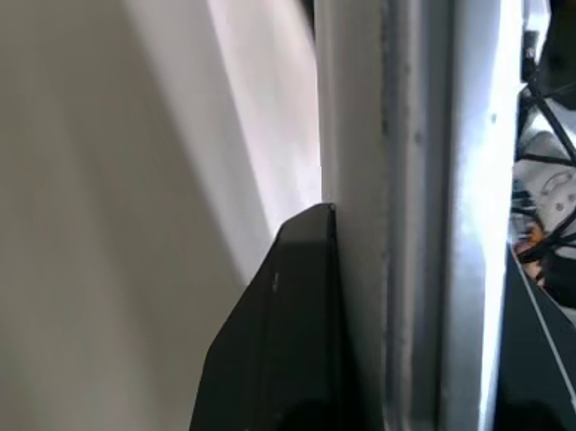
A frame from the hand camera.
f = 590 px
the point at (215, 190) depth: 7.7 inches
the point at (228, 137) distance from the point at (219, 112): 0.4 inches
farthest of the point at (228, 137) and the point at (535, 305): The point at (228, 137)
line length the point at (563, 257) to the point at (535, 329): 17.5 inches
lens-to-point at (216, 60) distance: 8.7 inches
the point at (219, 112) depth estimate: 8.4 inches
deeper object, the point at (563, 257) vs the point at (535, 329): The point at (563, 257)
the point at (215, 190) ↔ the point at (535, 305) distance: 5.3 inches
